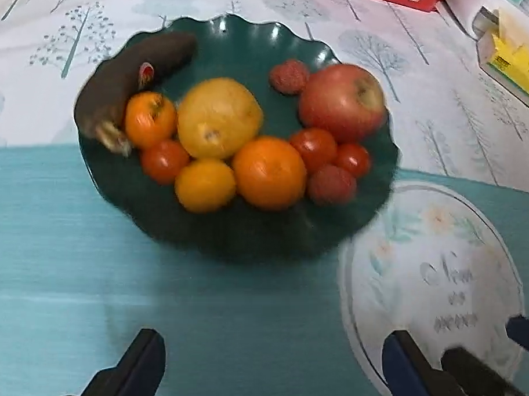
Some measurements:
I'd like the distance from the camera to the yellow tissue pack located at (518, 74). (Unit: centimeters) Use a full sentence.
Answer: The camera is separated from the yellow tissue pack located at (518, 74) by 41.2 centimeters.
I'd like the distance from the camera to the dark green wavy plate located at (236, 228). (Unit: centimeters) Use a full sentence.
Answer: The camera is separated from the dark green wavy plate located at (236, 228) by 21.7 centimeters.
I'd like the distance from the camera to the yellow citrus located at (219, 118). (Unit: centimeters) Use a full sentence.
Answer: The camera is separated from the yellow citrus located at (219, 118) by 20.3 centimeters.
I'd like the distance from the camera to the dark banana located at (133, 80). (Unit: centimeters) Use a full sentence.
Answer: The camera is separated from the dark banana located at (133, 80) by 21.3 centimeters.
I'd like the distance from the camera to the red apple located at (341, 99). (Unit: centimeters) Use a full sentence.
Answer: The camera is separated from the red apple located at (341, 99) by 23.0 centimeters.
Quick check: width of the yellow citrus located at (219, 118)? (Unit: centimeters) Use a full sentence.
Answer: The yellow citrus located at (219, 118) has a width of 5.4 centimeters.
